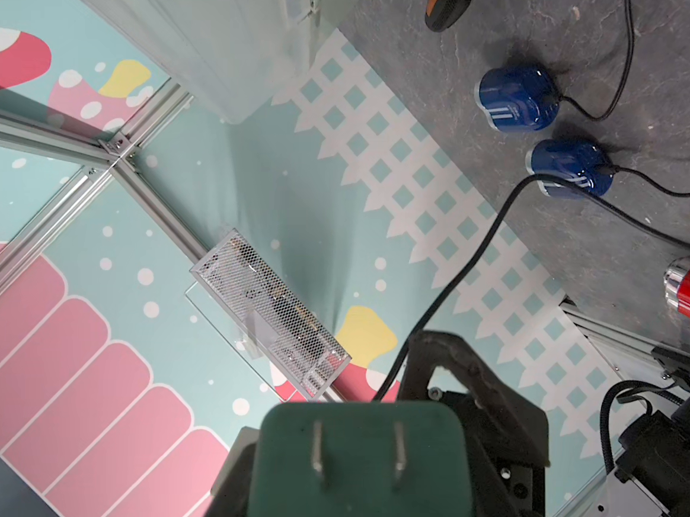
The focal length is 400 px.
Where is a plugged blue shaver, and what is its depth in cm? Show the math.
Location: (514, 95)
Opposite edges: (478, 104), (558, 94)
Span in the image = sqrt((558 - 478)^2 + (104 - 94)^2) = 81 px
Physical span ≈ 6.5 cm
Distance = focal length * physical span / span in the image = 400 * 6.5 / 81 = 32.1 cm
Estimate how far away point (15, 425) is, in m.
0.73
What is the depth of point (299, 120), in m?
0.71
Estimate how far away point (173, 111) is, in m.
0.70
